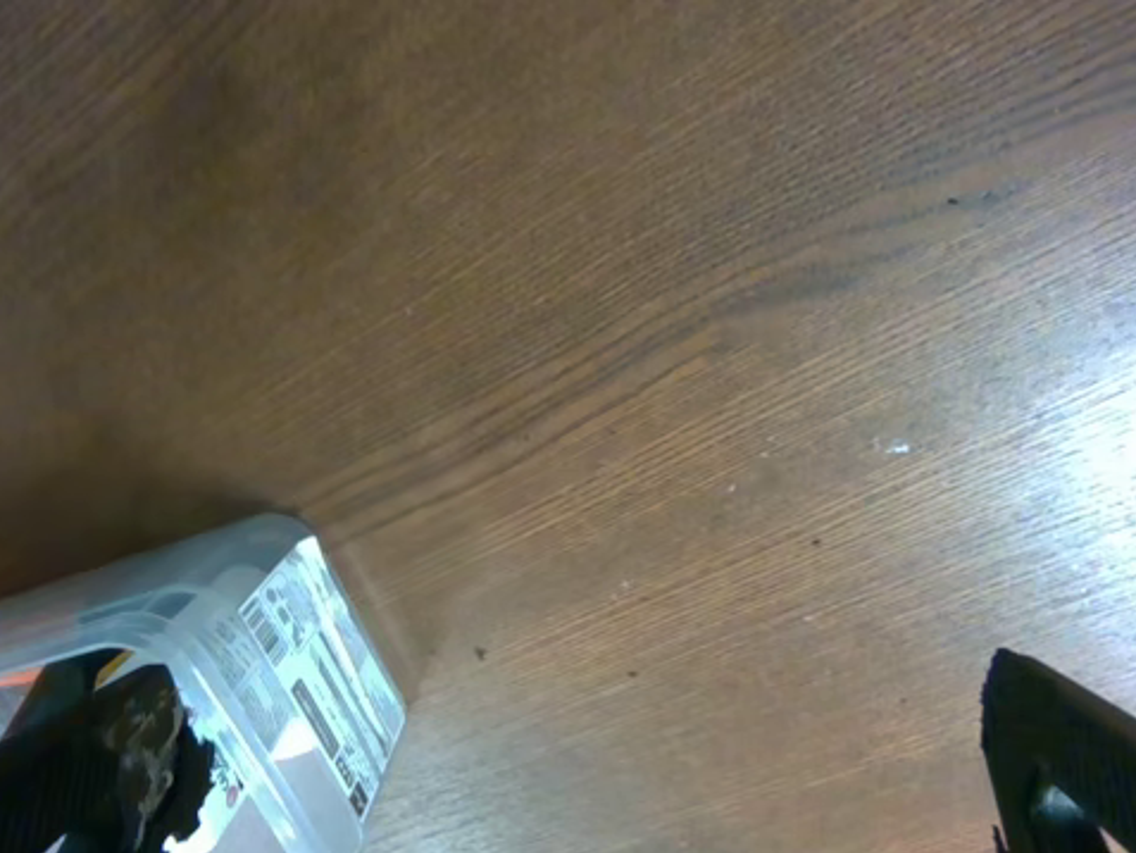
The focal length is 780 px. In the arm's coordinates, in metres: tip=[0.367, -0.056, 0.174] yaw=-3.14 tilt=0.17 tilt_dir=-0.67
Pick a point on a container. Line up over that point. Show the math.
Container: pixel (222, 606)
Where the gripper would land: (627, 360)
Gap right in the picture ≈ -0.118 m
Gap up in the picture ≈ -0.065 m
Picture right, in the arm's axes = (cos(yaw), sin(yaw)) = (cos(-3.14), sin(-3.14)) = (-1.000, -0.002)
Picture up, in the arm's axes = (-sin(yaw), cos(yaw)) = (0.002, -1.000)
Move = gap right · picture right + gap up · picture up = -0.118 · (-1.000, -0.002) + (-0.065) · (0.002, -1.000) = (0.118, 0.065) m
Target = tip + move = (0.367, -0.056) + (0.118, 0.065) = (0.485, 0.009) m
Length of the move = √(0.118² + 0.065²) = 0.135 m
Lined up before the move (within 0.02 m)? 0.135 ≥ 0.02, so no
